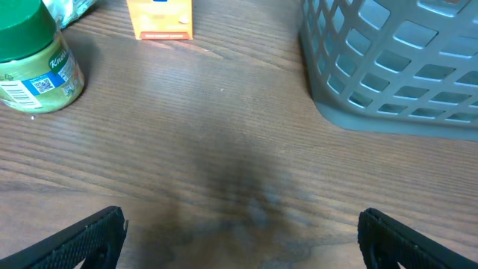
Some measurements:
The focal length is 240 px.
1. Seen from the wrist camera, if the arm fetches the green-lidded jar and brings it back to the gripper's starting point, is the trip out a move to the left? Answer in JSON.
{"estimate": "yes"}
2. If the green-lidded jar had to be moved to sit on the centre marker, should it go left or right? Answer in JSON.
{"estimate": "right"}
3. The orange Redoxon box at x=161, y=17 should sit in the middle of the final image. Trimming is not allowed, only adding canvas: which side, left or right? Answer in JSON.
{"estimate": "left"}
